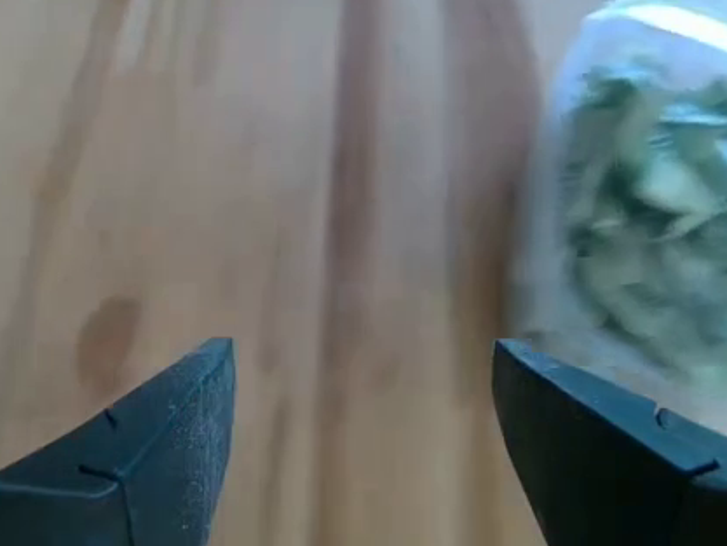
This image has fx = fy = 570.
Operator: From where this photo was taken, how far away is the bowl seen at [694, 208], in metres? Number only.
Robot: 0.174
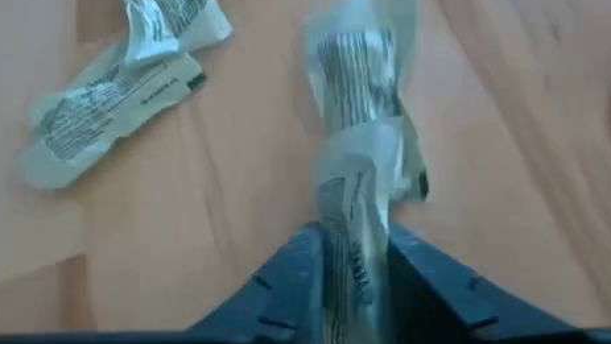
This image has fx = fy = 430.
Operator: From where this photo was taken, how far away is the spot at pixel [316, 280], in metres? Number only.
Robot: 0.082
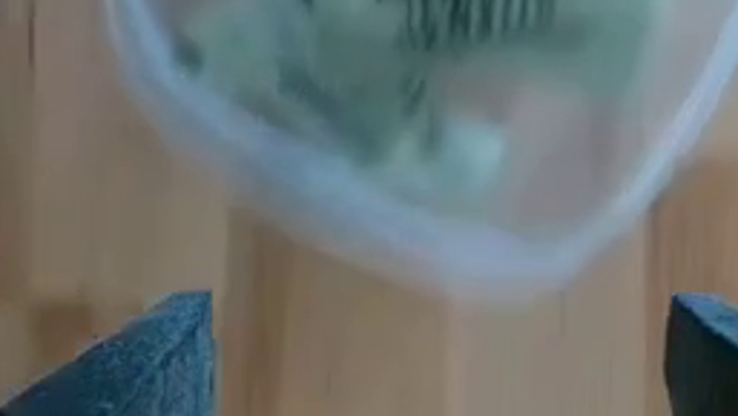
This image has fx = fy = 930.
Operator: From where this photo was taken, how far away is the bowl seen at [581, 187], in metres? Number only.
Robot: 0.193
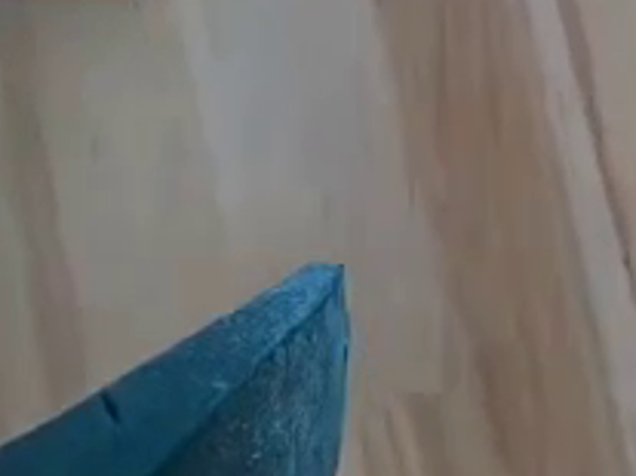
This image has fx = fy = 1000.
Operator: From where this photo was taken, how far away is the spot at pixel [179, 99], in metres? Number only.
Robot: 0.235
